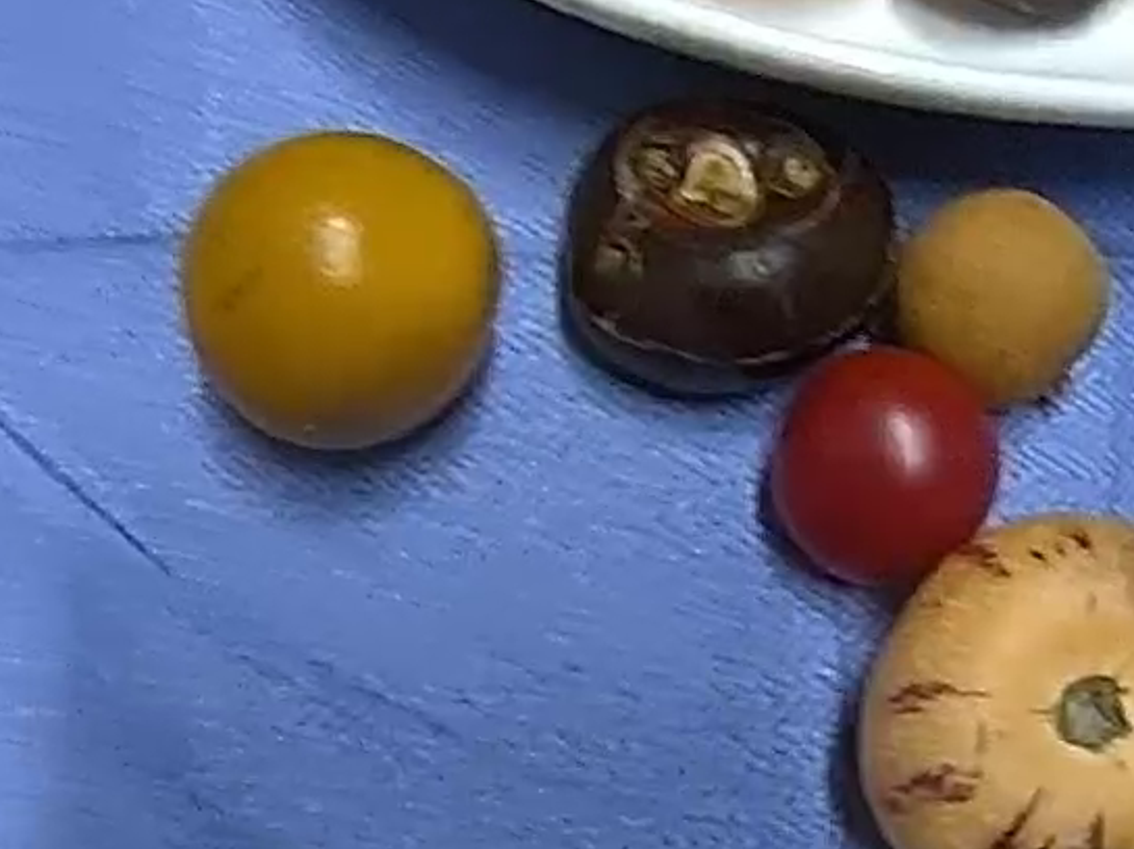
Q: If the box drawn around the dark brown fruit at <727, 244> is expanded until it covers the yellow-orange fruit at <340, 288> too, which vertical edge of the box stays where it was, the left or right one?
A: right
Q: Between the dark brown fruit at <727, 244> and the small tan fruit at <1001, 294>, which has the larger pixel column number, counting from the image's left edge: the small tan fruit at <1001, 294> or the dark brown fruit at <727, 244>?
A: the small tan fruit
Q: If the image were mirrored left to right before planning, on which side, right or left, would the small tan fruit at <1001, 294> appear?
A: left
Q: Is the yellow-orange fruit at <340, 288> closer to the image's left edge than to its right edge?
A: yes
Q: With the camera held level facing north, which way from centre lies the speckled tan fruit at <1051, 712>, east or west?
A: east
